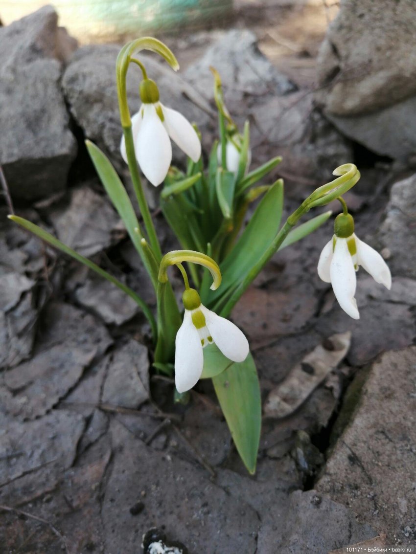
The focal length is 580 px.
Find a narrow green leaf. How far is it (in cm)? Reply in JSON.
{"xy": [88, 265], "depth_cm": 19.5}
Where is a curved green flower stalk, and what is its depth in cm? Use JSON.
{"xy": [127, 121], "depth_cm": 16.3}
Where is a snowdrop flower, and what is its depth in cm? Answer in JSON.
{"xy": [349, 263], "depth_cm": 15.3}
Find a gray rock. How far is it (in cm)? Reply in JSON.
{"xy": [103, 95], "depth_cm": 24.9}
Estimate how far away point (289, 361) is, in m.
0.212
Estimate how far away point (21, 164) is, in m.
0.242
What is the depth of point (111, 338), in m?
0.219
